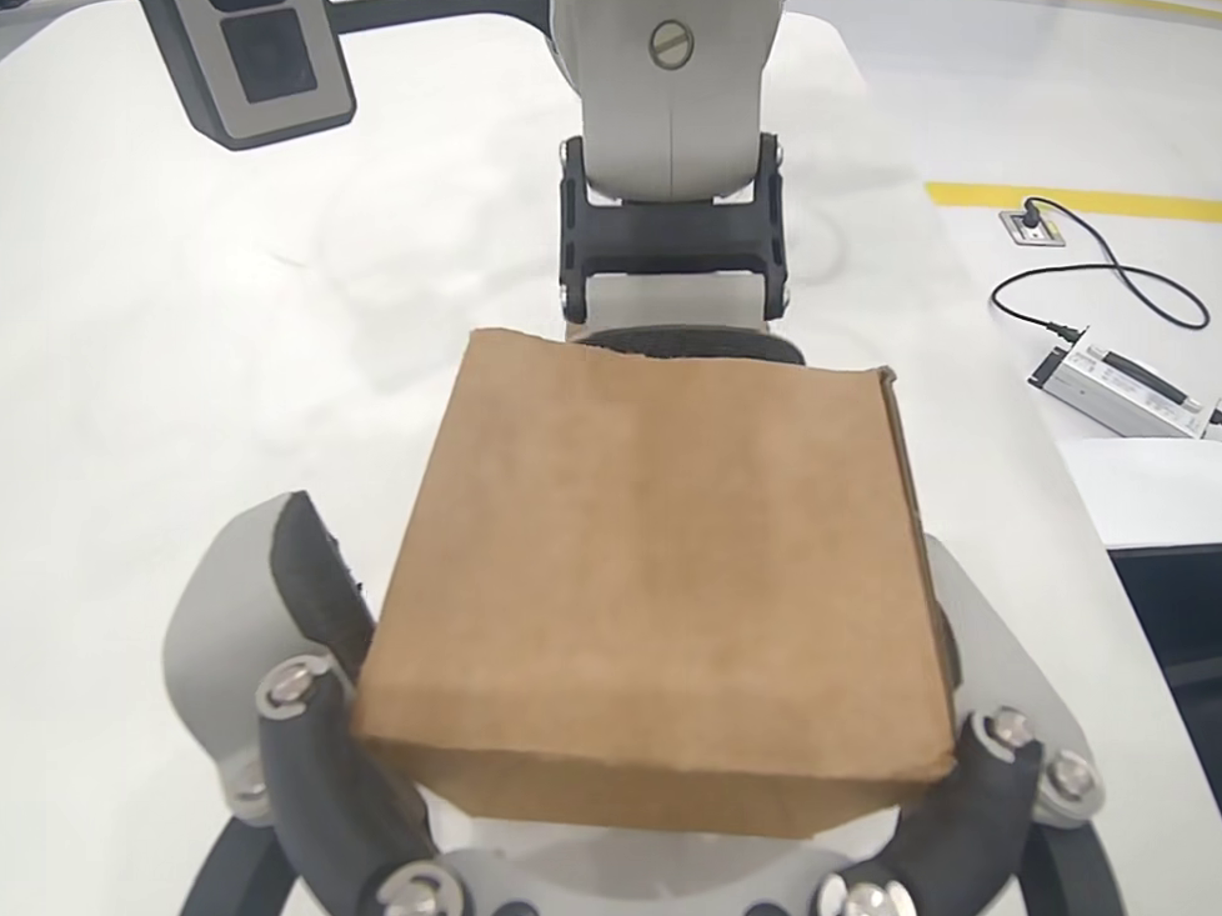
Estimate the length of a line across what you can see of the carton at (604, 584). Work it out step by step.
Real span ~ 8.3 cm
Opposite edges: (397, 564), (938, 618)
Span in pixels = sqrt((938 - 397)**2 + (618 - 564)**2) = 544 px
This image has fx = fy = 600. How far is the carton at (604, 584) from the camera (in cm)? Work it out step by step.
Depth = focal length * real span / span in pixels = 600 * 8.3 / 544 = 9.2 cm
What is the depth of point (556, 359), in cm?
11.5
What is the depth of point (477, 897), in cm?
6.1
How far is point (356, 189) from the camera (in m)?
0.280
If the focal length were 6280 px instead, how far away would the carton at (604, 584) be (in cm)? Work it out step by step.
Depth = focal length * real span / span in pixels = 6280 * 8.3 / 544 = 95.8 cm
